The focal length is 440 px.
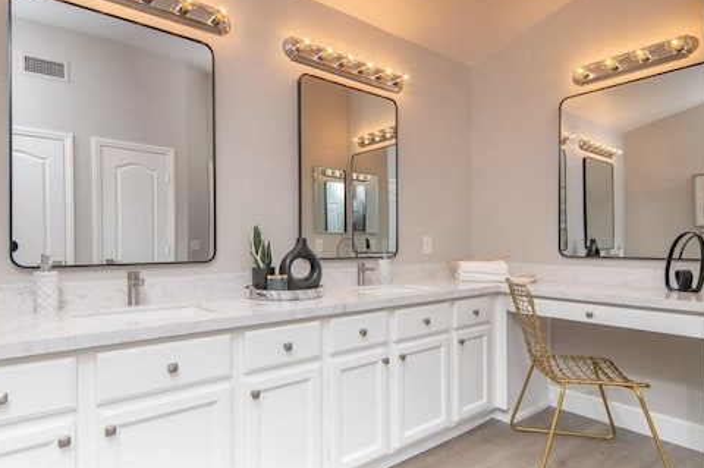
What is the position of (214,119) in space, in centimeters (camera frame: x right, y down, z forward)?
(-67, -55, 212)

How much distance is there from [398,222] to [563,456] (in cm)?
160

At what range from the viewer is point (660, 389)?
260 centimetres

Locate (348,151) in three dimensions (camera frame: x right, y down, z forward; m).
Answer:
(-0.03, -0.49, 2.68)

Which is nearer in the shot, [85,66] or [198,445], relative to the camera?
[198,445]

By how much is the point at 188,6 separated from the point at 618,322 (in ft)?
8.27

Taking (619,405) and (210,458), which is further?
(619,405)

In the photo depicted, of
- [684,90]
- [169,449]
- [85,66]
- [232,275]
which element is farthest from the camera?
[684,90]

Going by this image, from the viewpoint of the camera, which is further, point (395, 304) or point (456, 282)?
point (456, 282)

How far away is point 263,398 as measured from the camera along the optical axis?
5.40 ft

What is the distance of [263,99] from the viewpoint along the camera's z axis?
7.58 ft

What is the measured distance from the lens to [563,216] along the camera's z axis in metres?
2.95

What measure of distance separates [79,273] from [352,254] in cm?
144

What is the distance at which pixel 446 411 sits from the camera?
7.76 ft

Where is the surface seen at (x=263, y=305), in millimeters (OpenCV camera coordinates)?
(-367, 297, 1796)

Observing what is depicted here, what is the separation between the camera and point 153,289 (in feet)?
6.23

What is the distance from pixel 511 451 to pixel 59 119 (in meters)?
2.66

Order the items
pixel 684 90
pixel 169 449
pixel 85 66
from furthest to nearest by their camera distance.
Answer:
pixel 684 90
pixel 85 66
pixel 169 449

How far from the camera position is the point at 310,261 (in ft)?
6.91

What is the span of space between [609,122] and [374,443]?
7.74 ft

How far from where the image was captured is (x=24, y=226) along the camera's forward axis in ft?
5.27

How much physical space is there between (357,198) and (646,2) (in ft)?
6.56

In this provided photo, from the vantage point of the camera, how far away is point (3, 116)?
1593mm
